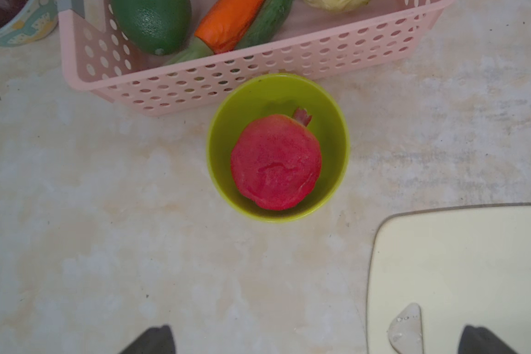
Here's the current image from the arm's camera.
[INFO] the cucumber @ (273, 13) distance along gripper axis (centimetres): 25.1
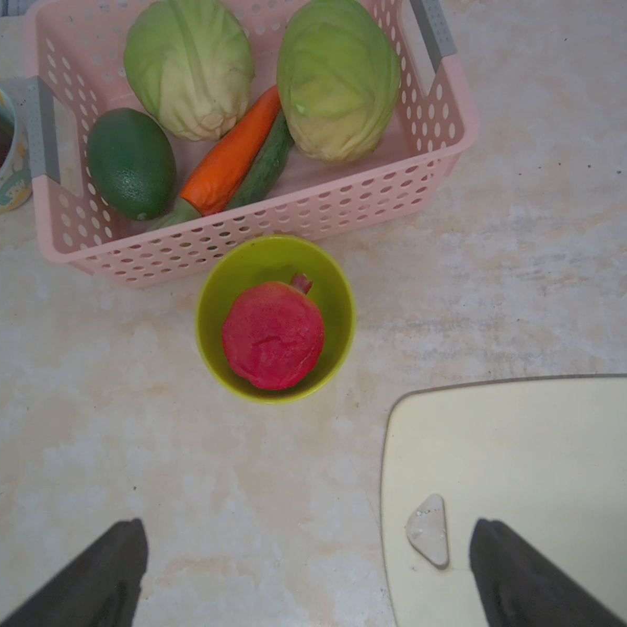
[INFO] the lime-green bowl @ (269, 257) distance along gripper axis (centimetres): 19.3
